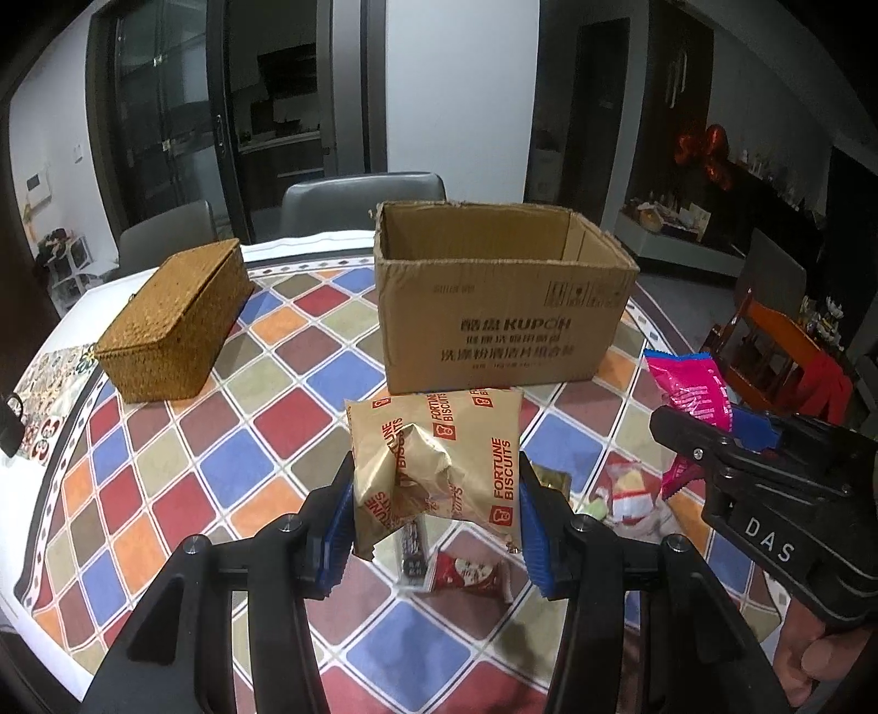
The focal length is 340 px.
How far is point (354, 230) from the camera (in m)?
0.651
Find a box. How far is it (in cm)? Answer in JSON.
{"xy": [494, 308], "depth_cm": 26.7}
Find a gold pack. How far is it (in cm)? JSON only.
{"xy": [434, 467], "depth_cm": 9.2}
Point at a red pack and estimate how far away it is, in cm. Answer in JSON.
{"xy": [467, 574], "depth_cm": 20.3}
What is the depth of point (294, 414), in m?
0.320
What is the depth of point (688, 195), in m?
1.769
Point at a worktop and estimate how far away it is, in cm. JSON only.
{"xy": [181, 440], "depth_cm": 28.6}
